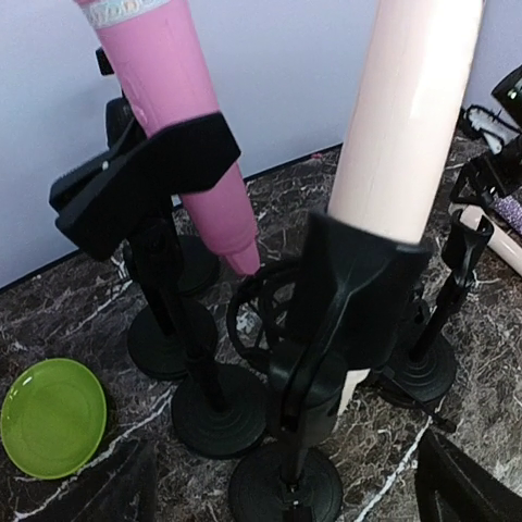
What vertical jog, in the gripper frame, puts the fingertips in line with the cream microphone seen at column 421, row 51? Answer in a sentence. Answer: The up/down offset of the cream microphone seen at column 421, row 51 from the tool axis, in gripper coordinates, is 0.105 m up.
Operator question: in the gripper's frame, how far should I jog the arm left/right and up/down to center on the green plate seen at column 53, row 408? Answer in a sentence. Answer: The in-plane displacement from the gripper axis to the green plate seen at column 53, row 408 amounts to 0.267 m to the left and 0.216 m down.
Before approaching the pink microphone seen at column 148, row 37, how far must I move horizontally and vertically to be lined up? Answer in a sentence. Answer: In the wrist camera view, aligning the jaws with the pink microphone seen at column 148, row 37 takes a move of 0.045 m to the left and 0.112 m up.
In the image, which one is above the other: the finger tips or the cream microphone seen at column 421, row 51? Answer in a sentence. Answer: In the image, the cream microphone seen at column 421, row 51 is above the finger tips.
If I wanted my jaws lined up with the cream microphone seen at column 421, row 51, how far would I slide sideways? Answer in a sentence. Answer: The left/right displacement of the cream microphone seen at column 421, row 51 relative to the tool tip is 0.037 m to the right.
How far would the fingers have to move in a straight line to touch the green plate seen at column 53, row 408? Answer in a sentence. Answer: From the end effector fingertips to the green plate seen at column 53, row 408 it is 0.395 m.
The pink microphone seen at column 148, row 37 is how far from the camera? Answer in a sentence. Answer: From where the picture was taken, the pink microphone seen at column 148, row 37 is about 0.101 m away.
